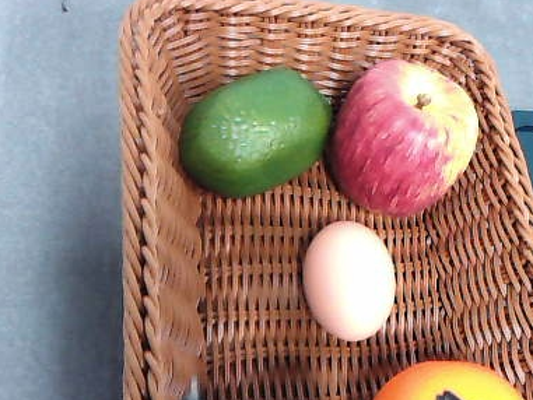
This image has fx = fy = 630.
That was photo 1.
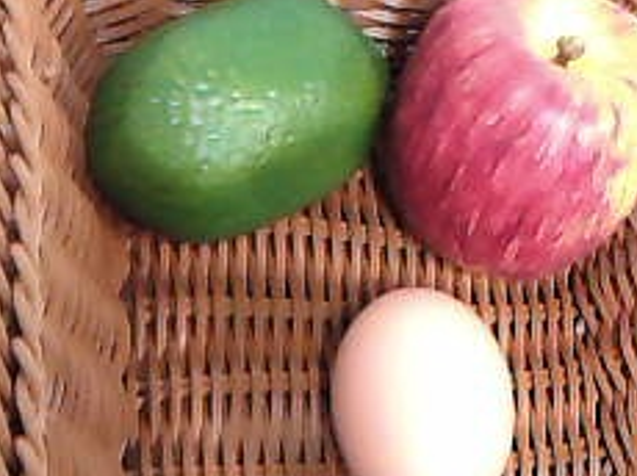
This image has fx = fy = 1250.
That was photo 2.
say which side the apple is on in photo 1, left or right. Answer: Right.
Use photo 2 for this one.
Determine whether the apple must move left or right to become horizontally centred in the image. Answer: Left.
